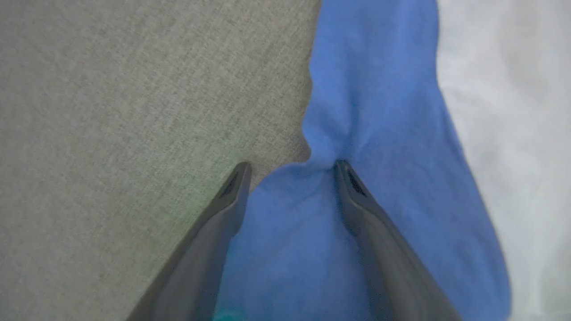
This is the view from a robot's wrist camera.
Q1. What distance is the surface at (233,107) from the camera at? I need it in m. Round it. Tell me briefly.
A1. Depth: 0.09m.

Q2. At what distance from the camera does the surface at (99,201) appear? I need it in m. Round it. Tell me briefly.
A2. About 0.10m.

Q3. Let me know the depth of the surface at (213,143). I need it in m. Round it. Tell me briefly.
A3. About 0.09m.

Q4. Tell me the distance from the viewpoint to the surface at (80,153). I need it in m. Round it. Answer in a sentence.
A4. I'd say 0.10m.

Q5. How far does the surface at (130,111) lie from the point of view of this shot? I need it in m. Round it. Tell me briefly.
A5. Around 0.09m.

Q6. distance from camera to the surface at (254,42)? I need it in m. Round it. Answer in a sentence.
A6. I'd say 0.09m.

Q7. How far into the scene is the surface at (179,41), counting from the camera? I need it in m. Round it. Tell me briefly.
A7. Depth: 0.09m.

